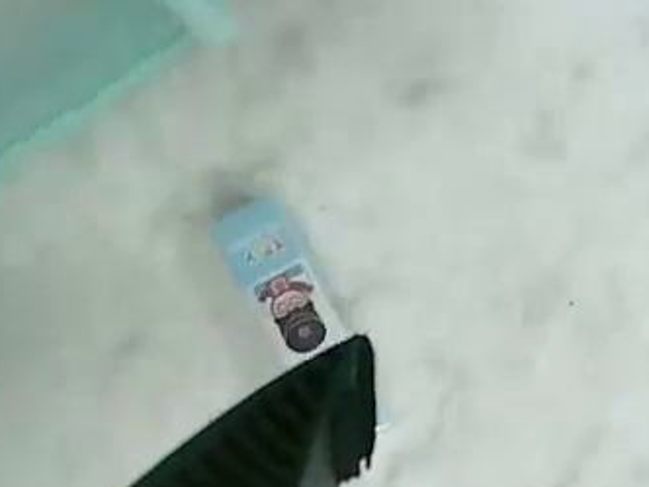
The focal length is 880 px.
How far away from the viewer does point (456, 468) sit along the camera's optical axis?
0.722ft

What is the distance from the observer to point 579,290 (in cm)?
22.5

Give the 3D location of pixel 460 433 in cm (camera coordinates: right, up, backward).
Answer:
(3.4, -4.8, -22.1)

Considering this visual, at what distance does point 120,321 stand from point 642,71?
15.0cm

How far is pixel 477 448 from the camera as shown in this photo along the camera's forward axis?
22.1 cm

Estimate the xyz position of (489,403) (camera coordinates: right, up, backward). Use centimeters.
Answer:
(4.2, -4.1, -22.2)

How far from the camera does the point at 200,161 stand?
22.5 cm

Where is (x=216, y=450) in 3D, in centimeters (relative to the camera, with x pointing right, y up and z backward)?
(-1.4, -2.6, -11.4)

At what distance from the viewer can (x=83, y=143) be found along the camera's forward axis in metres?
0.225

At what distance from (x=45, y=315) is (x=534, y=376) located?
12.1cm

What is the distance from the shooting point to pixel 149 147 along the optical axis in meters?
0.225

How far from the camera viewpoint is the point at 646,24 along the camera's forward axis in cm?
23.2

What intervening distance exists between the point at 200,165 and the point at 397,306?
2.39 inches

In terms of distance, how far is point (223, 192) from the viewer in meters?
0.225

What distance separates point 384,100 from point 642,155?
0.233 feet

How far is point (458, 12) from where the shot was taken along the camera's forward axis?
0.757 feet
